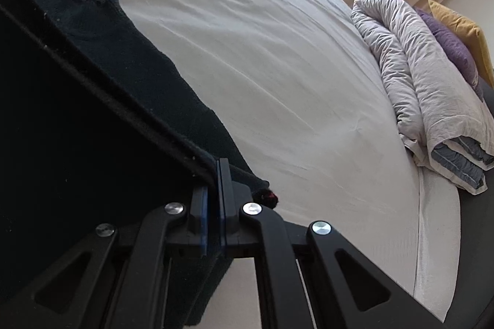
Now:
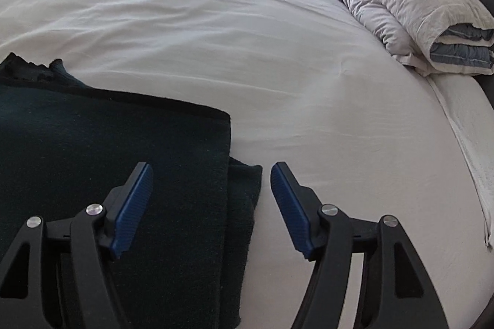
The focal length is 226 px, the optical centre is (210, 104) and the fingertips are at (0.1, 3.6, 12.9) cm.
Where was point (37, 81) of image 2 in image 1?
[85, 0]
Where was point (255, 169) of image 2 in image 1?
[262, 183]
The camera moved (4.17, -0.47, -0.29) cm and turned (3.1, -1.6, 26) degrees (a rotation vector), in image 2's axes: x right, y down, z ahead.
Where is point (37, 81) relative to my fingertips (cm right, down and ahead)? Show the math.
Match in image 1: (85, 0)
Lens distortion: too large to triangulate
Depth by eye ≈ 19.9 cm
Right of the camera ≈ -19.7 cm
Down from the camera ≈ -2.6 cm
From the fingertips = (right, down, depth) - fingertips = (-19.7, -2.6, 19.9) - (0.1, 3.6, 12.9) = (-19.8, -6.2, 7.0) cm
If I closed now, would that point be between the fingertips? no
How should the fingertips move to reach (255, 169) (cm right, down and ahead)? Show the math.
Match in image 1: (262, 183)
Lens distortion: too large to triangulate
Depth by eye ≈ 18.7 cm
Right of the camera ≈ 3.9 cm
Down from the camera ≈ 5.6 cm
From the fingertips = (right, down, depth) - fingertips = (3.9, 5.6, 18.7) - (0.1, 3.6, 12.9) = (3.8, 2.0, 5.8) cm
If I closed now, would that point be between the fingertips? no
